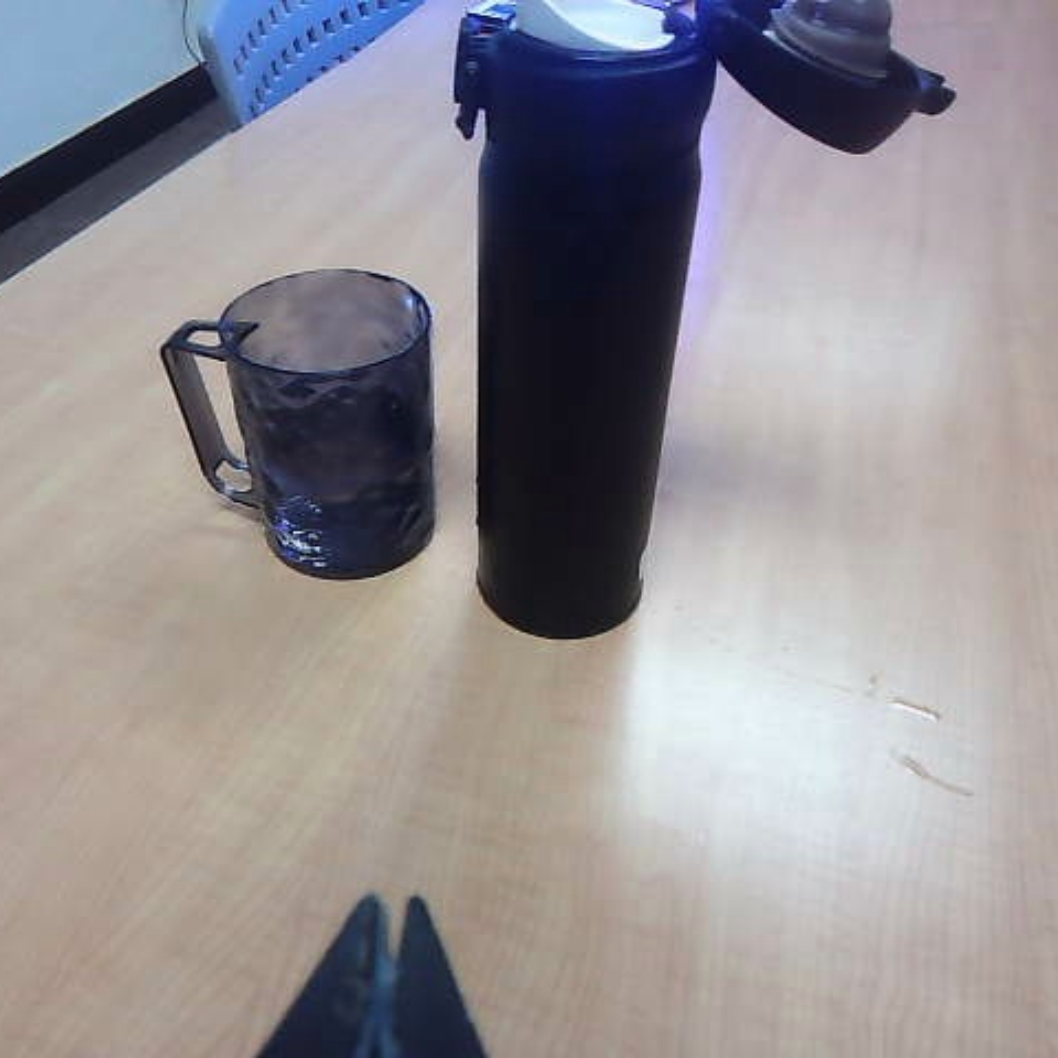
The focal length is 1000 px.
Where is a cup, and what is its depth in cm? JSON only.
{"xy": [322, 351], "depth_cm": 40.2}
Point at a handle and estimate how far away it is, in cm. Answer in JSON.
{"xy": [186, 380], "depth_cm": 39.5}
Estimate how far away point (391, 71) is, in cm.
87.7
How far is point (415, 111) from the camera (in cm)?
80.0
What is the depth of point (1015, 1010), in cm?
26.7
